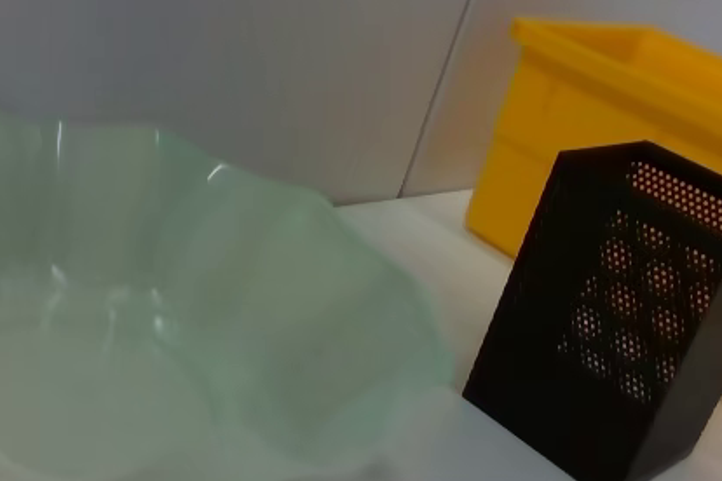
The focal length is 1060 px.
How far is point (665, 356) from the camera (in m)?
0.36
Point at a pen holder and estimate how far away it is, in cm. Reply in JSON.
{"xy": [633, 318], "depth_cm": 36.7}
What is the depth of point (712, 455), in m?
0.44
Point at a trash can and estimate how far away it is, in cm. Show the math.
Location: (703, 178)
Edge pixels: (549, 459), (696, 165)
Size in the image = √((696 − 549)² + (459 − 165)²) = 329 px
True size ≈ 12.9 cm
Depth = focal length × true size / size in the image = 1060 × 12.9 / 329 = 41.6 cm
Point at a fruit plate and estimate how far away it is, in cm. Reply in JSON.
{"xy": [75, 354], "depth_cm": 37.0}
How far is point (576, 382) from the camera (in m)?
0.39
